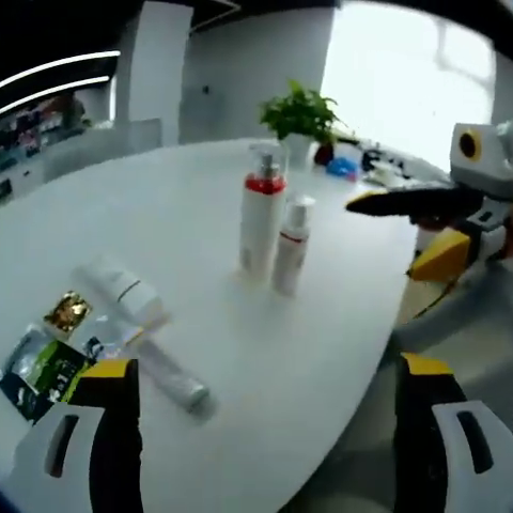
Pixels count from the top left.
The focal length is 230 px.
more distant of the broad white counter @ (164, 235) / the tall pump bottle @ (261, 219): broad white counter
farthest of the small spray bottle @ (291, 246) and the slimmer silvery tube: small spray bottle
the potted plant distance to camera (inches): 31
